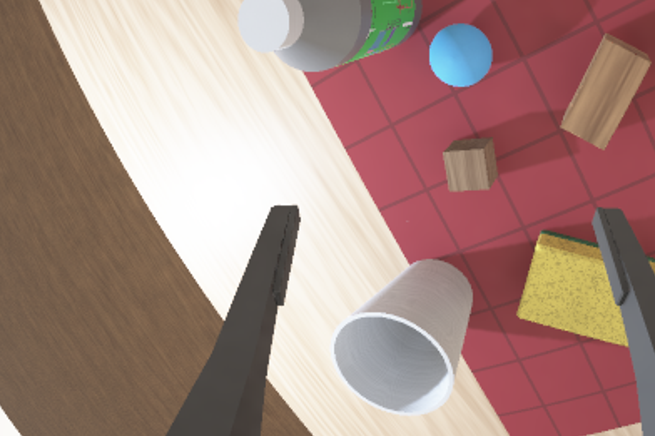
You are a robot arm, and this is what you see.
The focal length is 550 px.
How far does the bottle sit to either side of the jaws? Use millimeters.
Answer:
48 mm left
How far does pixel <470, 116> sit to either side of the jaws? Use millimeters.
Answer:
31 mm right
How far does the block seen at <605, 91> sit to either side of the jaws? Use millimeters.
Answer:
101 mm right
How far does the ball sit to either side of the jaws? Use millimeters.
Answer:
20 mm right
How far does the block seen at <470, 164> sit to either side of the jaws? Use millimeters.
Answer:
29 mm right
